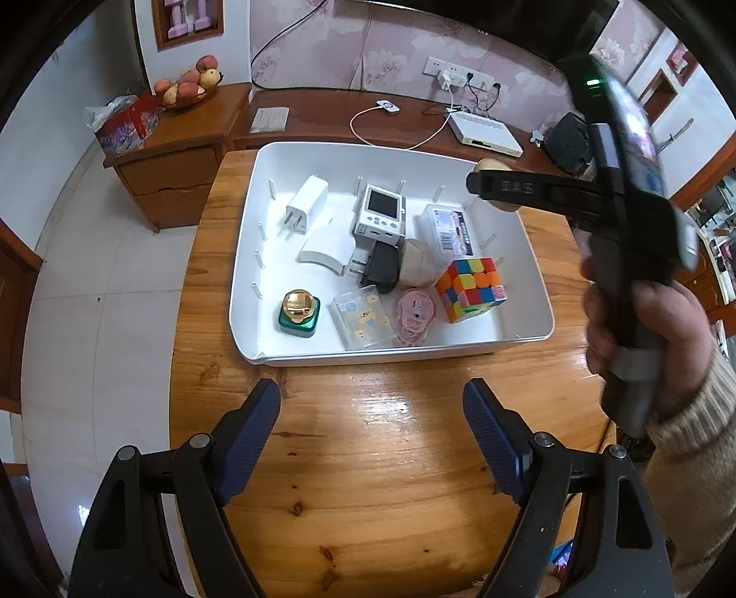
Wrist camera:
### What is the direct line distance between the spot at 353,530 and the spot at 207,237 in mm?
Going straight from the spot at 353,530 to the spot at 207,237 covers 375 mm.

### the depth at the glossy wooden table at 377,451 in mm?
Relative to the camera, the glossy wooden table at 377,451 sits at a depth of 259 mm.

### Can you tell how far the spot at 411,455 is from the camera in mm?
In camera coordinates, the spot at 411,455 has a depth of 263 mm.

### Is the spot at 530,449 more remote from the camera than the spot at 315,357?
Nope

### How far off is the spot at 207,237 from whoever took this picture in mm?
The camera is separated from the spot at 207,237 by 305 mm.

### Where along the depth axis is the spot at 531,293, counting from the camera in mm?
Relative to the camera, the spot at 531,293 sits at a depth of 283 mm.

### Distance from camera: which is greater, the spot at 353,530 or the spot at 278,96?
Of the spot at 353,530 and the spot at 278,96, the camera is farther from the spot at 278,96.

